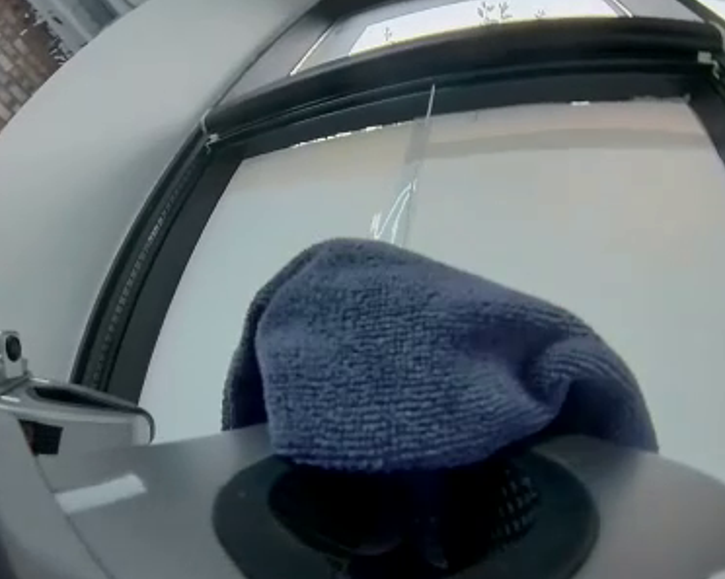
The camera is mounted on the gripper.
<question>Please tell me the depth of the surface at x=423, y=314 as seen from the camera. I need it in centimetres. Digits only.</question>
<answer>6.3</answer>
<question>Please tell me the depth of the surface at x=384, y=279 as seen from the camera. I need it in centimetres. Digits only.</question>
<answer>6.9</answer>
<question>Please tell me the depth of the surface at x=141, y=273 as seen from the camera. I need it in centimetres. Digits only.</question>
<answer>43.6</answer>
